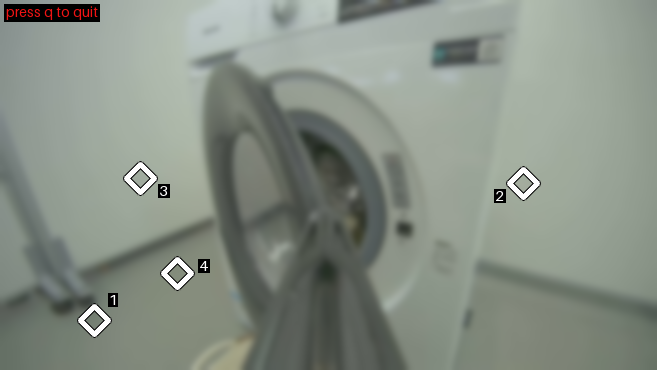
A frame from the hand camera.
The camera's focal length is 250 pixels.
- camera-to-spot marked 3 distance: 114.8 centimeters.
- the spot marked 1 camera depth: 80.1 centimeters.
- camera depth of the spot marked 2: 80.4 centimeters.
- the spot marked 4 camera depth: 105.5 centimeters.
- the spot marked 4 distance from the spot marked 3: 46.6 centimeters.
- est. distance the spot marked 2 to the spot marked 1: 146.4 centimeters.
